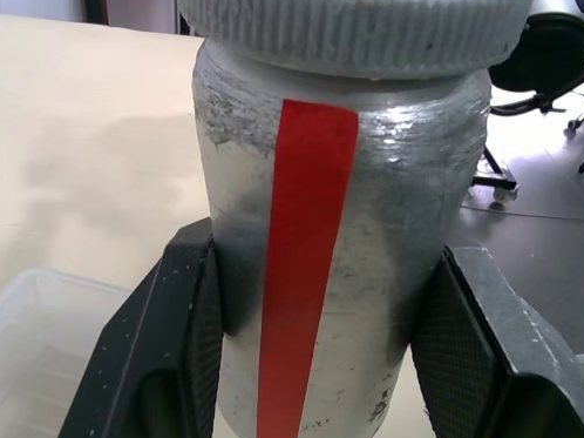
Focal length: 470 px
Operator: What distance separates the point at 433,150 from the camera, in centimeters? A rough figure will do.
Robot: 6 centimeters.
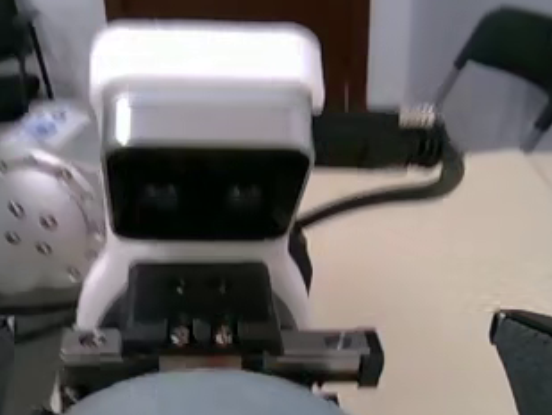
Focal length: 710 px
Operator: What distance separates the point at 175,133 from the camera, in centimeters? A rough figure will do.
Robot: 13 centimeters.
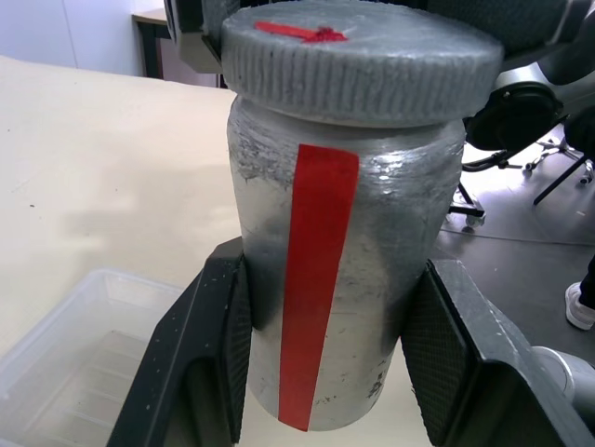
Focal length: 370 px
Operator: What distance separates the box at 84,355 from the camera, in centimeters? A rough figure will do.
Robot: 22 centimeters.
